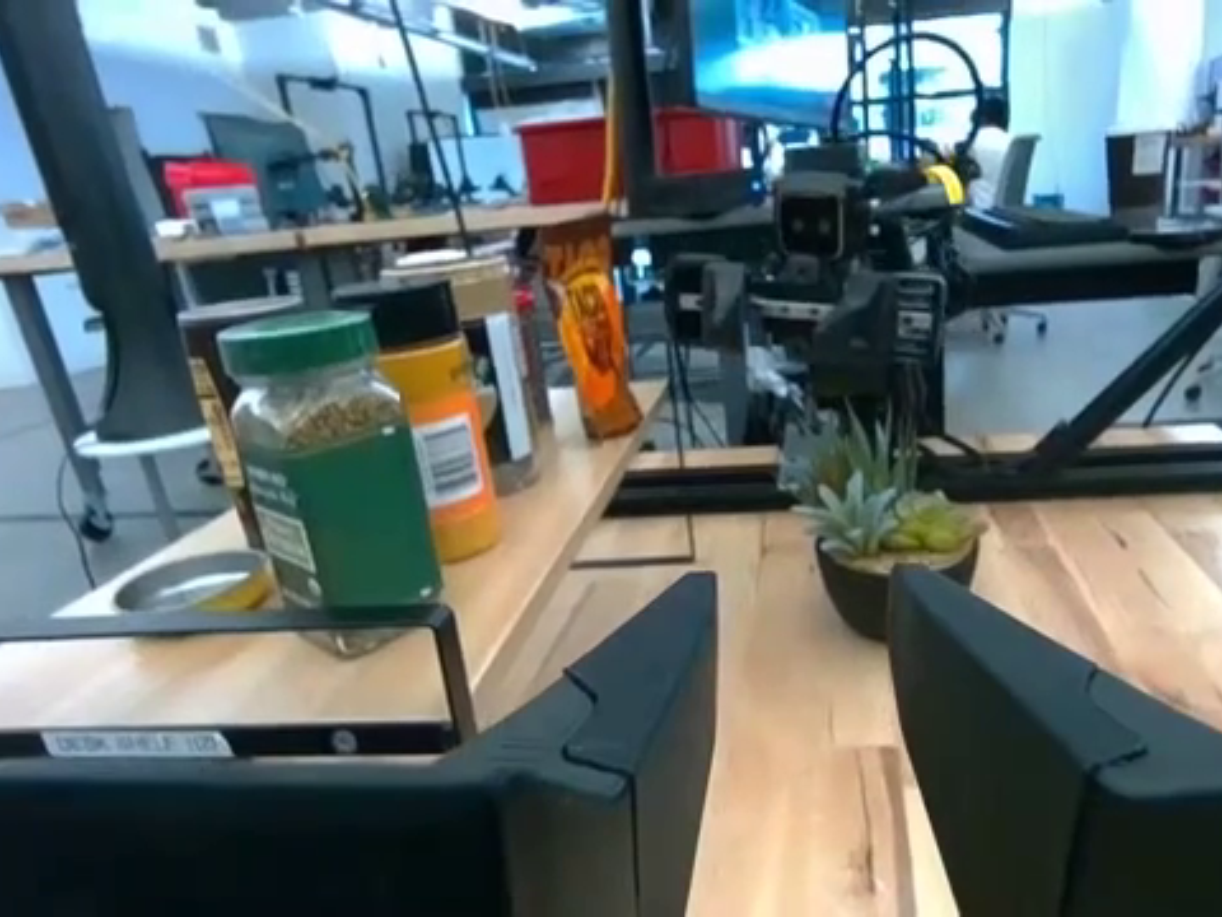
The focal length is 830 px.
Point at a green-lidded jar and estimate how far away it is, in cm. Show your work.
Position in the image: (322, 424)
Opposite edges: (247, 481), (414, 446)
Size in pixels = √((414 - 247)² + (481 - 446)²) = 171 px
Real size ≈ 5.2 cm
Distance = focal length × real size / size in pixels = 830 × 5.2 / 171 = 25.2 cm
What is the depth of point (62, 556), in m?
2.772
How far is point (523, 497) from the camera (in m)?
0.399
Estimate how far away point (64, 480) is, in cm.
337.4
